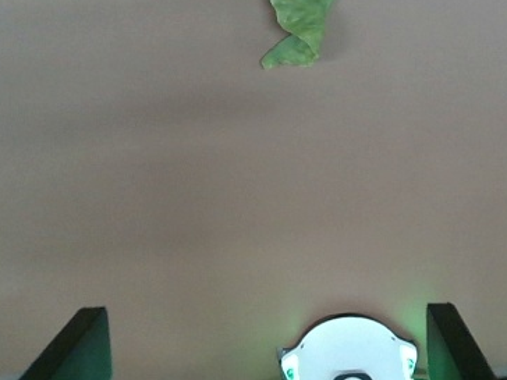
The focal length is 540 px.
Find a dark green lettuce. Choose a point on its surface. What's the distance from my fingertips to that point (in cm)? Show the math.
Where the fingertips would meet: at (269, 312), depth ≈ 16.4 cm
Dark green lettuce: at (302, 7), depth ≈ 56.2 cm
Ahead = object depth − fingertip depth = 56.2 − 16.4 = 39.8 cm
Right of the fingertips ≈ 0.8 cm
Down from the fingertips ≈ -17.3 cm
Distance = √(ahead² + right² + down²) = √(39.8² + 0.8² + (-17.3)²) = 43.4 cm
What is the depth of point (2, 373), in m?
0.767
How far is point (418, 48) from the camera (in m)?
0.591
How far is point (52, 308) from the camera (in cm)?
72.2
